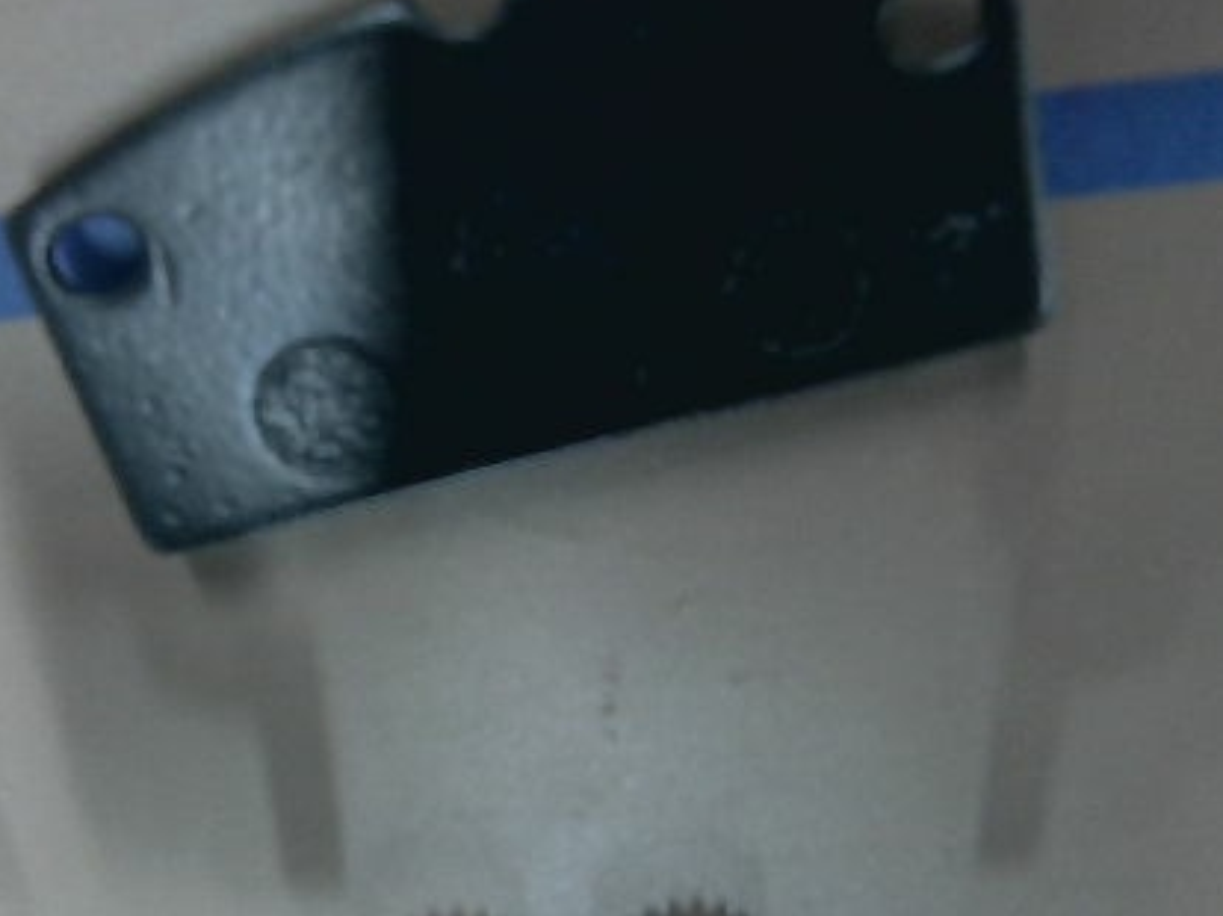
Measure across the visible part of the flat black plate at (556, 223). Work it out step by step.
Physical size: about 8.8 cm
Edges: (51, 335), (1021, 86)
Size in pixels = sqrt((1021 - 51)^2 + (335 - 86)^2) = 1001 px
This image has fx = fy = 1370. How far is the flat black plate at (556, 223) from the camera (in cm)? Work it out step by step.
Depth = focal length * physical size / size in pixels = 1370 * 8.8 / 1001 = 12.0 cm
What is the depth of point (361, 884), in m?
0.167
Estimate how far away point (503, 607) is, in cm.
15.0
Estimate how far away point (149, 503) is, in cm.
13.2
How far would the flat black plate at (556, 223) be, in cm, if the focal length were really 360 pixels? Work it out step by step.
Depth = focal length * physical size / size in pixels = 360 * 8.8 / 1001 = 3.2 cm
